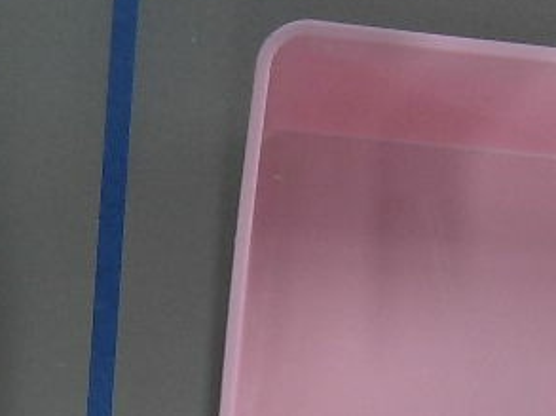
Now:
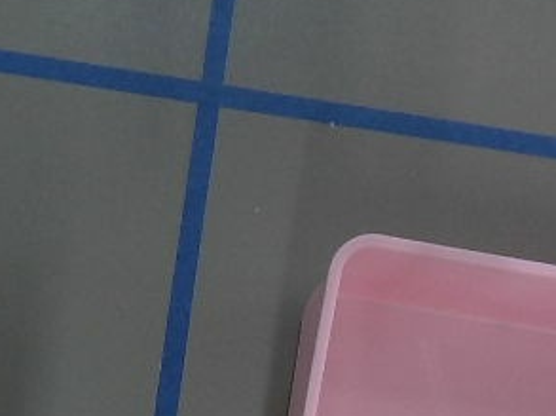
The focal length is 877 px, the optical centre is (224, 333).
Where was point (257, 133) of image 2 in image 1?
out of view
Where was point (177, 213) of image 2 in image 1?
[104, 50]
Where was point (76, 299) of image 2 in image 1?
[0, 153]
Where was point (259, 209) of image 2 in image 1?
[195, 39]
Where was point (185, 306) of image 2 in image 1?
[120, 154]
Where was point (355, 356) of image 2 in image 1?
[313, 196]
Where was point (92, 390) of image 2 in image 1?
[25, 253]
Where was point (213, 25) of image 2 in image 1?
out of view
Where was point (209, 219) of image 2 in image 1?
[141, 54]
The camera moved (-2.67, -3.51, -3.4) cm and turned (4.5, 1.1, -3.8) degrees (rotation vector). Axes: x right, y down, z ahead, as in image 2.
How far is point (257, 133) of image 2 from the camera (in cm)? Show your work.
Same point in image 1: out of view, so can't triangulate
Estimated depth ≈ 39.6 cm
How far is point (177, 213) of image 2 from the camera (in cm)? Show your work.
Same point in image 1: (104, 50)
Lens distortion: small
Without the rotation = (104, 50) rotated by (-4.5, -1.1, 3.8) degrees = (106, 116)
Disparity in y = 116 - 213 = -97 px
Pixels from centre = 116 - 333 = -217 px
Depth = (focal length * move down - pixels from centre * move ahead) / disparity = (877 * (-3.51) - (-217) * (-3.4)) / (-97) = (-3078.27 - 737.8) / (-97) = -3816.07 / (-97) = 39.3 cm
